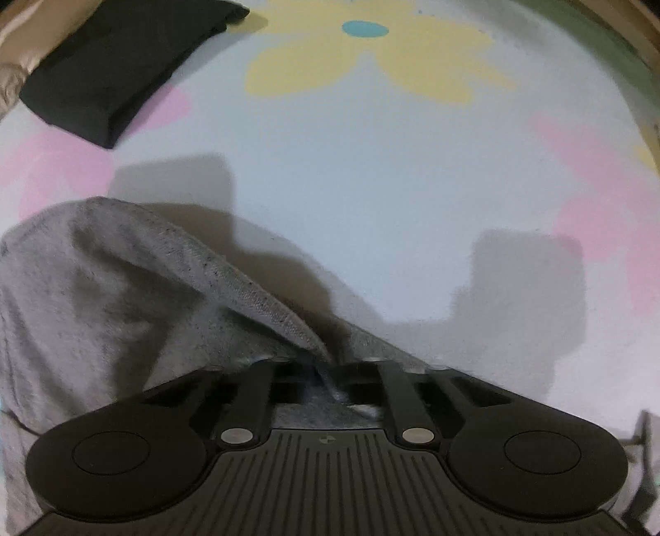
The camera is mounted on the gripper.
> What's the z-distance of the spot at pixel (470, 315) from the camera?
156mm
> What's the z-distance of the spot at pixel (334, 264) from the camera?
161mm
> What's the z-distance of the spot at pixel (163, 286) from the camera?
145mm
